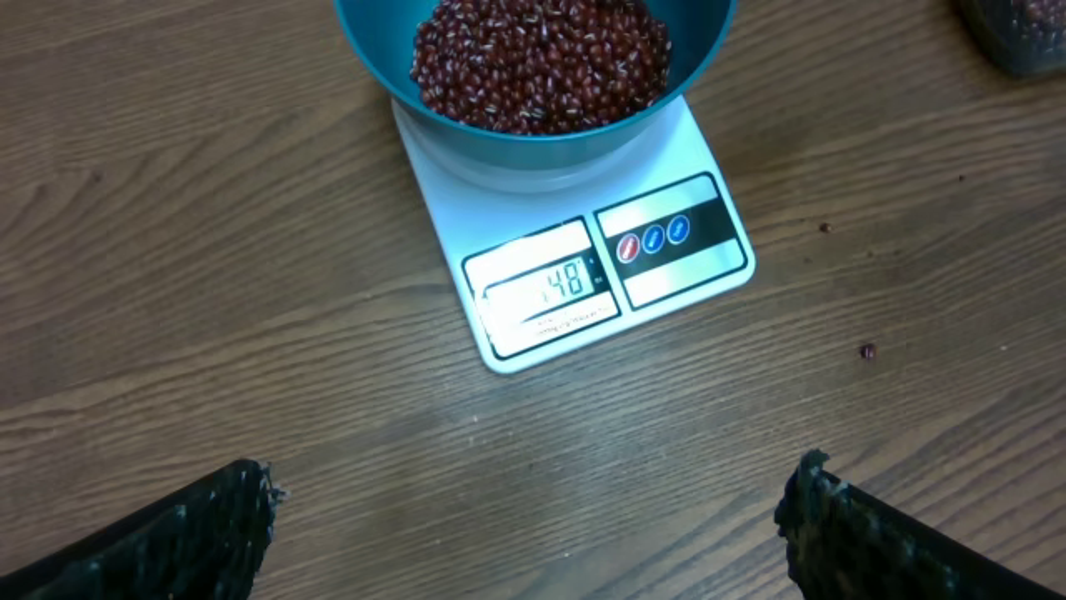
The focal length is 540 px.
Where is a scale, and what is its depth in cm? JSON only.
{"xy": [582, 257], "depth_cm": 28.0}
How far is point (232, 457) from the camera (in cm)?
27.3
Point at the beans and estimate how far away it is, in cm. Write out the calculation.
Pixel: (542, 59)
Edge pixels: (412, 67), (668, 67)
Span in the image = 668 - 412 = 256 px
Physical span ≈ 12.7 cm
Depth = focal length * physical span / span in the image = 540 * 12.7 / 256 = 26.8 cm
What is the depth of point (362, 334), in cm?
28.8
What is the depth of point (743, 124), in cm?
32.0
